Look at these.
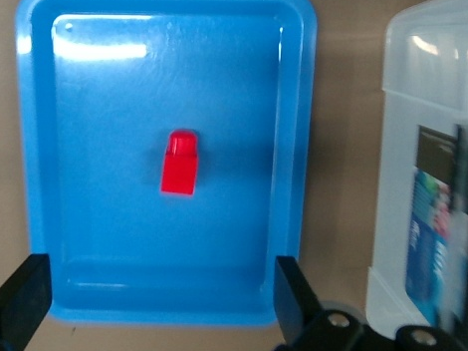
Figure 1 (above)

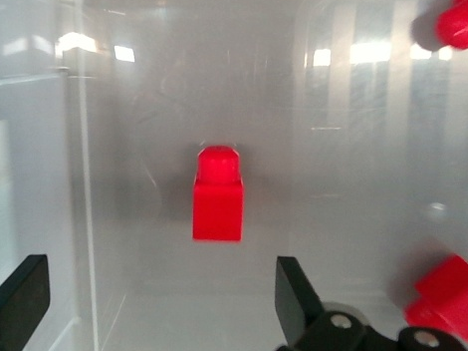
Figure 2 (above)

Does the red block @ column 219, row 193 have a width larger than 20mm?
yep
